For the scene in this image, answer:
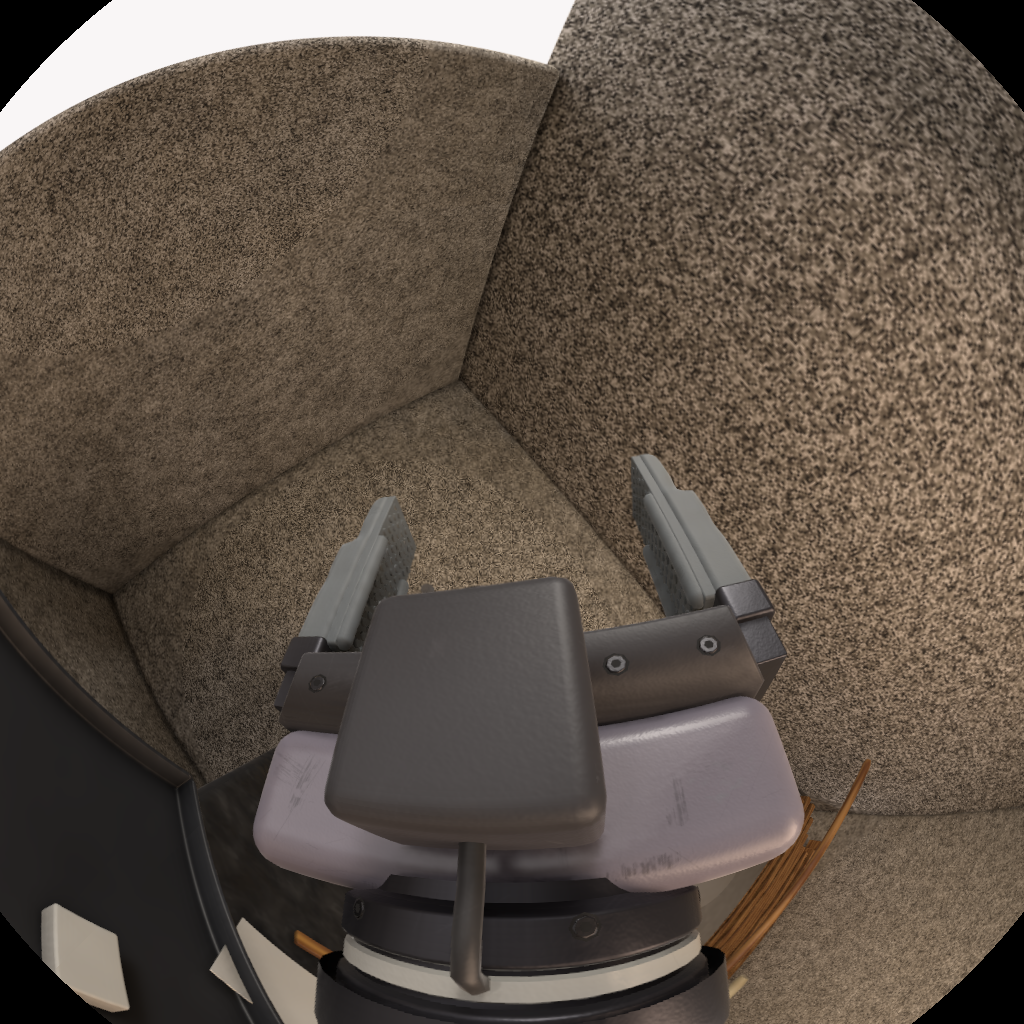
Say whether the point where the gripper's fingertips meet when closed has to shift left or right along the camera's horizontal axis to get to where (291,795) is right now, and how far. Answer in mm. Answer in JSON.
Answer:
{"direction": "left", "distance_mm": 41}

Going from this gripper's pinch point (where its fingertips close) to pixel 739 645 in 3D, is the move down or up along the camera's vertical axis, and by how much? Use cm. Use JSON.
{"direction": "down", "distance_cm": 2.8}

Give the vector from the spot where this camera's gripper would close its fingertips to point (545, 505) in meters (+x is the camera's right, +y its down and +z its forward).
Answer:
(0.190, -0.034, 2.074)

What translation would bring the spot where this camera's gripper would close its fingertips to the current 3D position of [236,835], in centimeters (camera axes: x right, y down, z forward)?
(-35.7, 42.0, 13.1)

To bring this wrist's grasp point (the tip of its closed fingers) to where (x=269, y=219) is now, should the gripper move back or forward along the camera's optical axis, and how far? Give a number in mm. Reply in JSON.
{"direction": "forward", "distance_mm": 607}

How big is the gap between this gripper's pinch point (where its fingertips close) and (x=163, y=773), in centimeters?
49.7

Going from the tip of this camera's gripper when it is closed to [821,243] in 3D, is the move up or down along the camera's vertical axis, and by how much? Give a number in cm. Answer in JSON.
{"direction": "up", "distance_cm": 76.6}

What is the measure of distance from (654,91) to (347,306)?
139.4 cm

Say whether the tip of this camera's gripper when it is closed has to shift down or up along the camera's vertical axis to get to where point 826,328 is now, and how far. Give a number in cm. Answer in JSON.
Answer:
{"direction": "up", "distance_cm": 55.2}

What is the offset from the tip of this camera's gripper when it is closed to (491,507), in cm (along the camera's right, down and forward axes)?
(-11.3, -2.1, 197.2)

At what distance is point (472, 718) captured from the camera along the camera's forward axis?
0.128ft

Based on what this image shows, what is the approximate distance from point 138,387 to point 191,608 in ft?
3.72

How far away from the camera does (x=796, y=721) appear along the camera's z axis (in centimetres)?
168.6

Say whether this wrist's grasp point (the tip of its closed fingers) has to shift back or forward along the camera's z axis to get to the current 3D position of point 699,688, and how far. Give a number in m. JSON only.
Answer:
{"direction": "back", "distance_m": 0.102}

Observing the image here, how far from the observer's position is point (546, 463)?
2.29 m

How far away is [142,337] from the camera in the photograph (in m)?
0.72

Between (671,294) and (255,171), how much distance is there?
1.39m

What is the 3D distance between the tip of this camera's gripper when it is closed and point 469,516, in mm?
1928

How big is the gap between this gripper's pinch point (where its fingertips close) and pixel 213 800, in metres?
0.57

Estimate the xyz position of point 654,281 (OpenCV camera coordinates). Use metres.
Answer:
(0.515, -0.834, 1.183)
